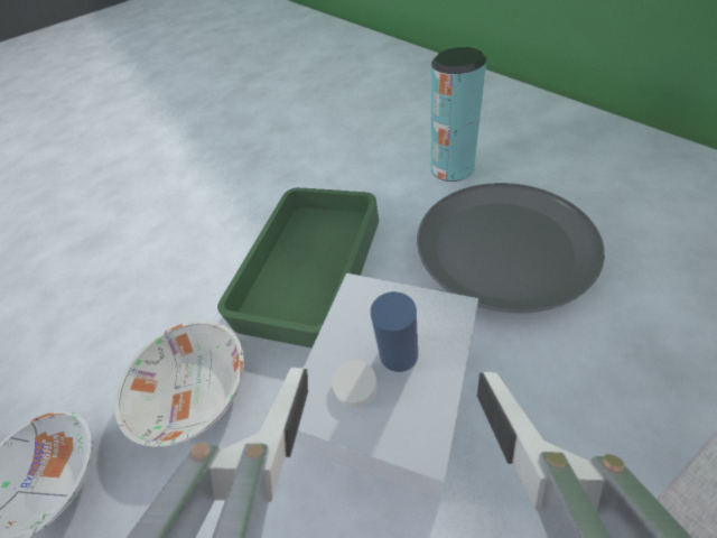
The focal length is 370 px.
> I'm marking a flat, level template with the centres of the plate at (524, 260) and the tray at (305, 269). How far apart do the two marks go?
8 in
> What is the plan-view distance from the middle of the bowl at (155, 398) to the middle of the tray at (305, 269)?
6 in
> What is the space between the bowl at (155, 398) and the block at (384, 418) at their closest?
2 in
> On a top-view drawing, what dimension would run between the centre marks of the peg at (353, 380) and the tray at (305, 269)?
7 in
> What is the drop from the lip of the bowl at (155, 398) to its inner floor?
1 in
